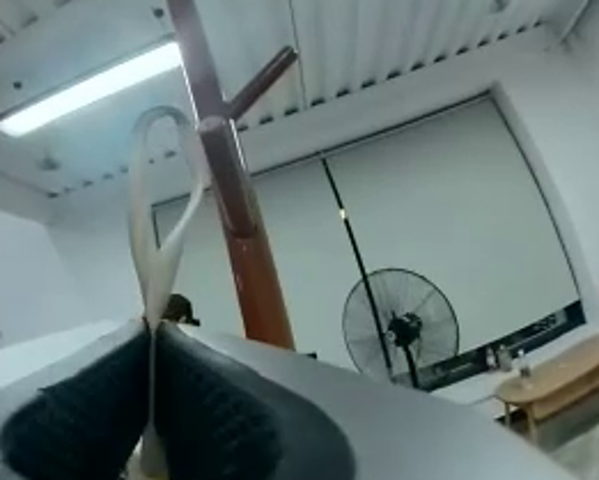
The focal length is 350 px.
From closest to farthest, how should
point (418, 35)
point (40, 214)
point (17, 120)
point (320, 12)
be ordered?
point (17, 120), point (320, 12), point (418, 35), point (40, 214)

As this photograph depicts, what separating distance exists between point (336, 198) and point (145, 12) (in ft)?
8.692

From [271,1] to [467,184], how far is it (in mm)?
2726

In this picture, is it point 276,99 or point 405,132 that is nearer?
point 276,99

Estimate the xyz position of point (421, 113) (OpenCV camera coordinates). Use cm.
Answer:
(131.7, -122.5, 364.1)

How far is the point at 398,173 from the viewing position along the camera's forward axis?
148.90 inches

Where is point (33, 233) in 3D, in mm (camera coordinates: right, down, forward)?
(-3460, 82, 3744)

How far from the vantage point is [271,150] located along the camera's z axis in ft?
11.842

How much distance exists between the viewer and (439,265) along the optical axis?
3.686 metres

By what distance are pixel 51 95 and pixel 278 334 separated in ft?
6.823

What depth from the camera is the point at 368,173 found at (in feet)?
12.465

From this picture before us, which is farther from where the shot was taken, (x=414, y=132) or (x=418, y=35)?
(x=414, y=132)

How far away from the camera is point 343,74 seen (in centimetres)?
320.7

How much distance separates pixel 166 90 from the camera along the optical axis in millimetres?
2484

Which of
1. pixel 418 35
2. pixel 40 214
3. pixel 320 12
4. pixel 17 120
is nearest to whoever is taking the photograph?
pixel 17 120

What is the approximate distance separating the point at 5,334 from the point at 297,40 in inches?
196.24

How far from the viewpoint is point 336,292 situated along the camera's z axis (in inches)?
146.40

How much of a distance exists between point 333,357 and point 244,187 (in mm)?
3624

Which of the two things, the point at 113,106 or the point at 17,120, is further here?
the point at 113,106

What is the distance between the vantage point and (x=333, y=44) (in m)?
2.710

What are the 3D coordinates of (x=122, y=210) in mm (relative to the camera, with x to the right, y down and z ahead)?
(-2032, -289, 3723)

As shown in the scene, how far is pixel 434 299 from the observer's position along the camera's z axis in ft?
8.045

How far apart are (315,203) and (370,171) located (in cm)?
66.5
